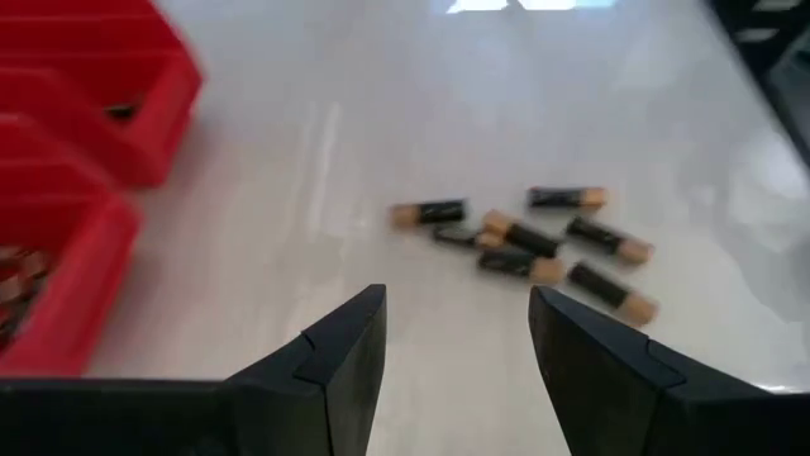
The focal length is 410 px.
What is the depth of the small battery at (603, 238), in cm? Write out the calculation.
Physical span ≈ 5.0 cm
Edge pixels: (568, 224), (649, 257)
Span in the image = sqrt((649 - 568)^2 + (257 - 224)^2) = 87 px
Depth = focal length * physical span / span in the image = 410 * 5.0 / 87 = 23.6 cm
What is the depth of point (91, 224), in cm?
21.0
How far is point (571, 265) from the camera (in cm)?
25.1
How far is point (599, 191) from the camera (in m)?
0.266
